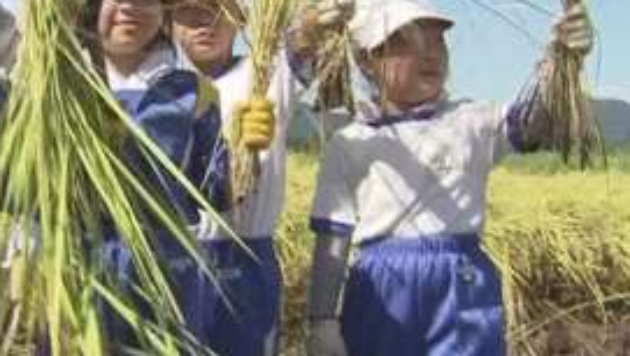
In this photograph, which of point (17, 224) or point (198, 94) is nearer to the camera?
point (17, 224)

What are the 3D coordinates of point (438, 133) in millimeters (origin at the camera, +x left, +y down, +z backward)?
(-295, -107, -2897)

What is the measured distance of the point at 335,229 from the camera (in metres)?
2.94

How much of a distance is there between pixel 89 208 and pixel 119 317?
1.00 ft

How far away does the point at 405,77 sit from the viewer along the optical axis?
2913mm

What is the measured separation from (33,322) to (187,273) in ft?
1.75

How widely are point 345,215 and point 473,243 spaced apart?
31 cm

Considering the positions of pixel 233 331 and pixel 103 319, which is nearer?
pixel 103 319

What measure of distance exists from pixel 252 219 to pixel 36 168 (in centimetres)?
84

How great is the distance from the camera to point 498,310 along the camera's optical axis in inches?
113

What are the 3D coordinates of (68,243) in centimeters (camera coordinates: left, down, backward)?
(45, 12, -221)

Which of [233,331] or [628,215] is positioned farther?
[628,215]

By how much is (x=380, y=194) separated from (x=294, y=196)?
356cm

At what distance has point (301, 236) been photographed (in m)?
5.91

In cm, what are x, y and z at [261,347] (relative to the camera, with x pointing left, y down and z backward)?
(13, 41, -295)

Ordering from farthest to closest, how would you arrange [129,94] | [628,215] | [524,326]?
[628,215]
[524,326]
[129,94]

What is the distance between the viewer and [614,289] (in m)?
6.67

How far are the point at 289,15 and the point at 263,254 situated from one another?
2.18ft

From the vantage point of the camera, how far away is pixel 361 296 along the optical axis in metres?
2.89

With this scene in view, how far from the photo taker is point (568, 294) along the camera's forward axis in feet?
21.3

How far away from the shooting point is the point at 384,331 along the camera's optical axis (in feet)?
9.33

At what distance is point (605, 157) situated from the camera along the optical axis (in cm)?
283

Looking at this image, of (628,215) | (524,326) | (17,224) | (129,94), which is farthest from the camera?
(628,215)
